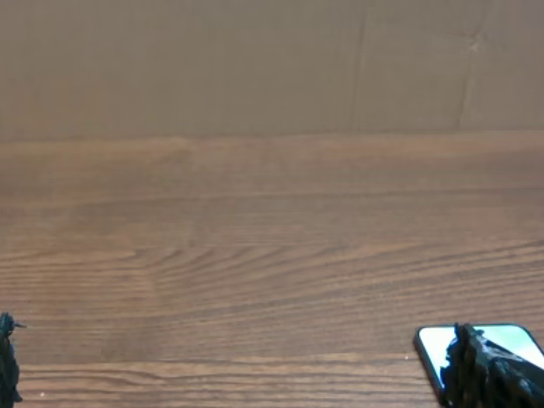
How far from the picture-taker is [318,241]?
42.1cm

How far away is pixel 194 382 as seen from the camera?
11.32 inches

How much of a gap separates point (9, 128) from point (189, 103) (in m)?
0.253

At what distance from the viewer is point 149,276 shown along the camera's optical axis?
1.224 ft

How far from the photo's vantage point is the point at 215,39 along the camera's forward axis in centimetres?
56.4

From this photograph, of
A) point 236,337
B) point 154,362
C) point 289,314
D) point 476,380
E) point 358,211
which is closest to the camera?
point 476,380

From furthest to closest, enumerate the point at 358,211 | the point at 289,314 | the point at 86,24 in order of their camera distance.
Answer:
the point at 86,24 → the point at 358,211 → the point at 289,314

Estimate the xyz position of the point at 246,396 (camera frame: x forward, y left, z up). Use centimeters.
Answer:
(28.0, 1.6, -11.7)

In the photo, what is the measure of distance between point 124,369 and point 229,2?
0.435 meters

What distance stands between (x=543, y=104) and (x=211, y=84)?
453 millimetres

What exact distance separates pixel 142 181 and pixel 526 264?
386 millimetres

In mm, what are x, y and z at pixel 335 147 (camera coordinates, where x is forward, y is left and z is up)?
(598, -82, 73)

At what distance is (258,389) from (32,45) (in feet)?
1.648

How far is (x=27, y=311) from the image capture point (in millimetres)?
334

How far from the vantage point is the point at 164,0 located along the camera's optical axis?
536mm

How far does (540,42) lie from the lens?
0.601 meters

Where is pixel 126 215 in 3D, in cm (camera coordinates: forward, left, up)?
(45.3, 14.7, -1.1)

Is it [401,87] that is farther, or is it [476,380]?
[401,87]

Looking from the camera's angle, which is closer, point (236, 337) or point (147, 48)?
point (236, 337)

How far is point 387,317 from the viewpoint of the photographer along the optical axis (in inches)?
13.46

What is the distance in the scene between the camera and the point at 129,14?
54.0cm

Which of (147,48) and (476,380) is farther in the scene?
(147,48)

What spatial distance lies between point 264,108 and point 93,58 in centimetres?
23.1
